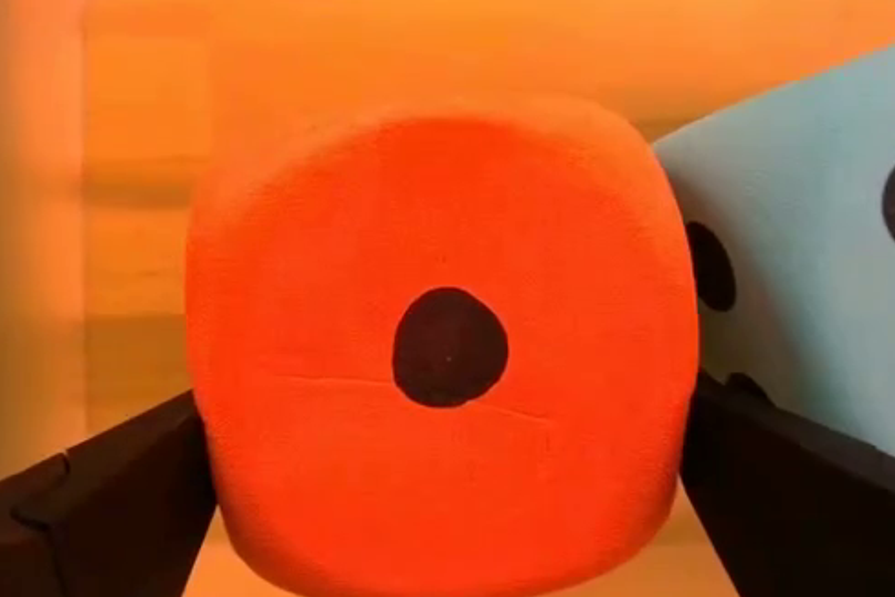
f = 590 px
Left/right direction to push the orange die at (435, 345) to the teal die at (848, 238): right.
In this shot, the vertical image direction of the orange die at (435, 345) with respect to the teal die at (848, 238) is down.
